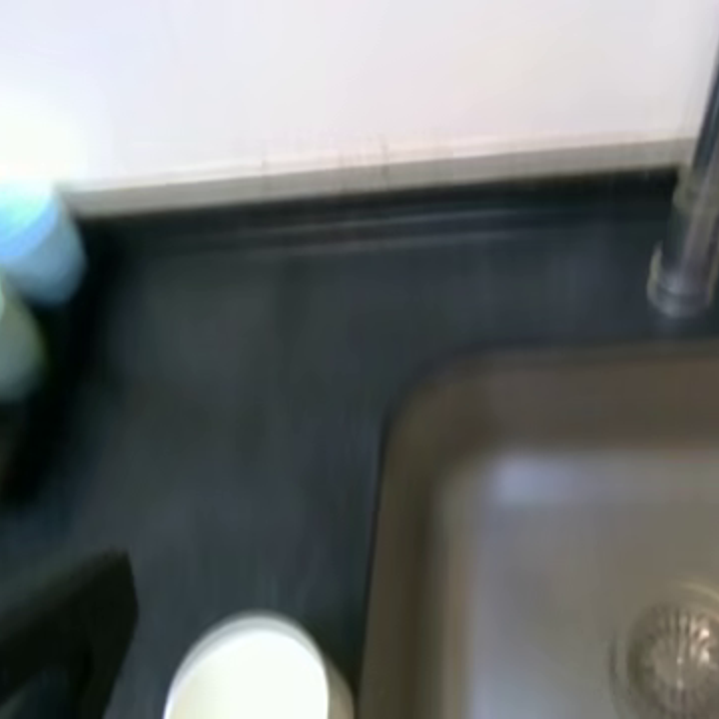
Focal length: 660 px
In the left-right direction, the drain at (x=680, y=650) is displaced from the claw by twelve centimetres right.
In the left-right direction, the white cup at (x=260, y=674) is displaced from the claw by eight centimetres left.
In the gripper frame, the vertical correction needed to align with the white cup at (x=260, y=674) is seventeen centimetres down.
For the fingertips to be even with the white cup at (x=260, y=674), the arm must advance eleven centimetres.
